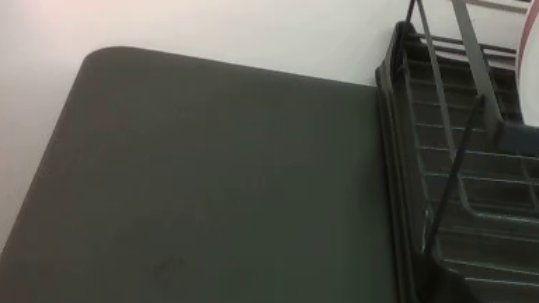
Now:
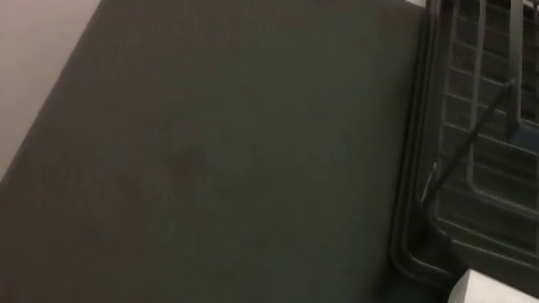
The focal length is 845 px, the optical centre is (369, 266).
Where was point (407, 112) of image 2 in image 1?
[385, 178]
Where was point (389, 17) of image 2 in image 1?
[343, 99]
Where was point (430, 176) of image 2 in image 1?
[424, 223]
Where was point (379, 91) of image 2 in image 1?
[351, 164]
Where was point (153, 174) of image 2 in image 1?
[134, 285]
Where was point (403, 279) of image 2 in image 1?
out of view
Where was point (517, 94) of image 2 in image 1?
[492, 100]
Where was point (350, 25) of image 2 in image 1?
[306, 113]
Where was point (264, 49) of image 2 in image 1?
[225, 150]
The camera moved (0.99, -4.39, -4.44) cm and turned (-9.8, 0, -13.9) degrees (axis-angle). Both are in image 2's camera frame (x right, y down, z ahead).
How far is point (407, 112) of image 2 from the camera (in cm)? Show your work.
Match in image 1: (385, 178)
Lens distortion: small
With the camera's turn undone = (385, 178) rotated by (9.8, 0, 13.9) degrees = (425, 36)
Disparity in y = 36 − 112 = -76 px
Pixels from centre = 36 − 266 = -230 px
Depth = (focal length × move down − pixels from centre × move ahead) ÷ disparity = (845 × (-4.39) − (-230) × (-4.44)) ÷ (-76) = (-3709.55 − 1021.2) ÷ (-76) = -4730.75 ÷ (-76) = 62.2 cm
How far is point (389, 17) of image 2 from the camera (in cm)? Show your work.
Match in image 1: (343, 99)
Lens distortion: small
With the camera's turn undone = (343, 99) rotated by (9.8, 0, 13.9) degrees = (403, -58)
Disparity in y = -58 − 17 = -75 px
Pixels from centre = -58 − 266 = -324 px
Depth = (focal length × move down − pixels from centre × move ahead) ÷ disparity = (845 × (-4.39) − (-324) × (-4.44)) ÷ (-75) = (-3709.55 − 1438.56) ÷ (-75) = -5148.11 ÷ (-75) = 68.6 cm
